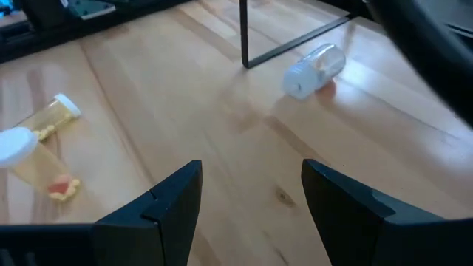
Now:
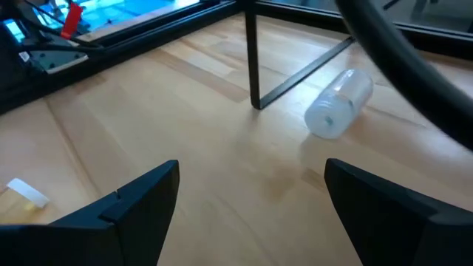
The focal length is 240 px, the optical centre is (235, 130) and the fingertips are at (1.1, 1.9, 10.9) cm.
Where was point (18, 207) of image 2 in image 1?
[60, 114]
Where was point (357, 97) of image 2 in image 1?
[328, 68]
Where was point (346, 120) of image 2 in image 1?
[313, 86]
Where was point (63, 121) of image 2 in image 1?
[92, 60]
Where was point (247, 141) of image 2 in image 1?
[232, 93]
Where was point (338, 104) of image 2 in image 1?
[308, 73]
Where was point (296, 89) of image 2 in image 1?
[284, 55]
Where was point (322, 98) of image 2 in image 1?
[297, 66]
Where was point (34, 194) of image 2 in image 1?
[71, 106]
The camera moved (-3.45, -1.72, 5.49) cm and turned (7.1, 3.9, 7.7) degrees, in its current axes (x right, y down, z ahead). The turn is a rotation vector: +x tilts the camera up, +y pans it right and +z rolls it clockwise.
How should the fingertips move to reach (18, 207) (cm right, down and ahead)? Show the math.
Match in image 1: (60, 114)
Lens distortion: small
Corrected for the turn = (60, 114) rotated by (-7.1, -3.9, -7.7) degrees = (34, 170)
Parallax in y = 170 - 207 = -37 px
Pixels from centre = 170 - 130 = 40 px
Depth = (focal length × move down - pixels from centre × move ahead) / parallax = (240 × (-1.72) - 40 × 5.49) / (-37) = (-412.8 - 219.6) / (-37) = -632.4 / (-37) = 17.1 cm
Right of the camera ≈ -15.7 cm
Down from the camera ≈ 5.6 cm
From the fingertips = (right, down, depth) - fingertips = (-15.7, 5.6, 17.1) - (1.1, 1.9, 10.9) = (-16.8, 3.7, 6.2) cm
Between the fingers? no
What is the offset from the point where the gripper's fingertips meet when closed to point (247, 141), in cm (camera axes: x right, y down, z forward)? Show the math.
Match in image 1: (232, 93)
Lens distortion: small
Corrected for the turn = (232, 93) rotated by (-7.1, -3.9, -7.7) degrees = (213, 125)
Parallax in x = 213 - 247 = -34 px
Pixels from centre = 213 - 235 = -22 px
Depth = (focal length × move right - pixels from centre × move ahead) / parallax = (240 × (-3.45) - (-22) × 5.49) / (-34) = (-828 - (-120.78)) / (-34) = -707.22 / (-34) = 20.8 cm
Right of the camera = (x - centre x) × depth / focal length = (247 - 235) × 20.8 / 240 = 1.0 cm
Down from the camera = (y - centre y) × depth / focal length = (141 - 130) × 20.8 / 240 = 1.0 cm
From the fingertips = (right, down, depth) - fingertips = (1.0, 1.0, 20.8) - (1.1, 1.9, 10.9) = (-0.1, -0.9, 9.9) cm
Between the fingers? no
